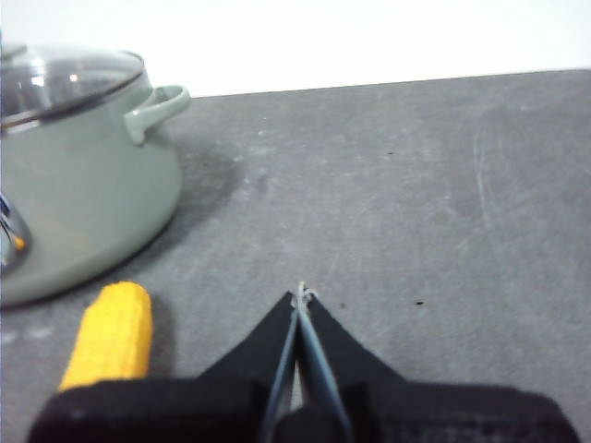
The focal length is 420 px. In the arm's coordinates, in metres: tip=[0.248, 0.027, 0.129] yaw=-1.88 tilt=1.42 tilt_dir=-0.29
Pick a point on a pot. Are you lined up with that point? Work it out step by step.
Pot: at (93, 180)
Where the gripper would land if lowered vertically: below the picture
Gap right in the picture ≈ -0.150 m
Gap up in the picture ≈ 0.165 m
Picture right, in the arm's axes = (cos(yaw), sin(yaw)) = (cos(-1.88), sin(-1.88)) = (-0.304, -0.953)
Picture up, in the arm's axes = (-sin(yaw), cos(yaw)) = (0.953, -0.304)
Move = gap right × picture right + gap up × picture up = -0.150 × (-0.304, -0.953) + 0.165 × (0.953, -0.304) = (0.203, 0.093) m
New position = tip + move = (0.248, 0.027) + (0.203, 0.093) = (0.451, 0.120) m
Distance to move = √(0.203² + 0.093²) = 0.223 m
Lined up (within 0.02 m)? 0.223 ≥ 0.02, so no
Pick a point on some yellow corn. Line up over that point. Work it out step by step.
Yellow corn: at (112, 350)
Where the gripper would land if lowered vertically: below the picture
Gap right in the picture ≈ -0.116 m
Gap up in the picture ≈ 0.065 m
Picture right, in the arm's axes = (cos(yaw), sin(yaw)) = (cos(-1.88), sin(-1.88)) = (-0.304, -0.953)
Picture up, in the arm's axes = (-sin(yaw), cos(yaw)) = (0.953, -0.304)
Move = gap right × picture right + gap up × picture up = -0.116 × (-0.304, -0.953) + 0.065 × (0.953, -0.304) = (0.097, 0.091) m
New position = tip + move = (0.248, 0.027) + (0.097, 0.091) = (0.345, 0.118) m
Distance to move = √(0.097² + 0.091²) = 0.133 m
Lined up before moving (within 0.02 m)? 0.133 ≥ 0.02, so no
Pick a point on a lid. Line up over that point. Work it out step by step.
Lid: at (48, 80)
Where the gripper would land if lowered vertically: below the picture
Gap right in the picture ≈ -0.242 m
Gap up in the picture ≈ 0.308 m
Picture right, in the arm's axes = (cos(yaw), sin(yaw)) = (cos(-1.88), sin(-1.88)) = (-0.304, -0.953)
Picture up, in the arm's axes = (-sin(yaw), cos(yaw)) = (0.953, -0.304)
Move = gap right × picture right + gap up × picture up = -0.242 × (-0.304, -0.953) + 0.308 × (0.953, -0.304) = (0.367, 0.137) m
New position = tip + move = (0.248, 0.027) + (0.367, 0.137) = (0.615, 0.164) m
Distance to move = √(0.367² + 0.137²) = 0.392 m
Lined up before moving (within 0.02 m)? 0.392 ≥ 0.02, so no
